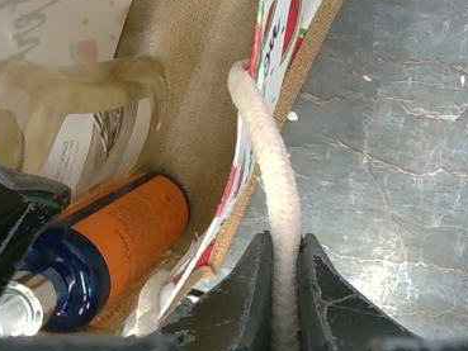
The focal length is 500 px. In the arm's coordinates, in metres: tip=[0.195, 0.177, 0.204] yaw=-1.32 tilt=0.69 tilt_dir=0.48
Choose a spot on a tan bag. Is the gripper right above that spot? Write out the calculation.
Tan bag: pixel (211, 38)
Spot straight below the gripper: (340, 157)
Gap right in the image ≈ -0.085 m
Gap up in the image ≈ 0.078 m
Image right, in the arm's axes = (cos(yaw), sin(yaw)) = (cos(-1.32), sin(-1.32)) = (0.248, -0.969)
Image up, in the arm's axes = (-sin(yaw), cos(yaw)) = (0.969, 0.248)
Move = gap right × image right + gap up × image up = -0.085 × (0.248, -0.969) + 0.078 × (0.969, 0.248) = (0.055, 0.102) m
Target = tip + move = (0.195, 0.177) + (0.055, 0.102) = (0.250, 0.279) m
Length of the move = √(0.055² + 0.102²) = 0.116 m
Lined up (within 0.02 m)? 0.116 ≥ 0.02, so no
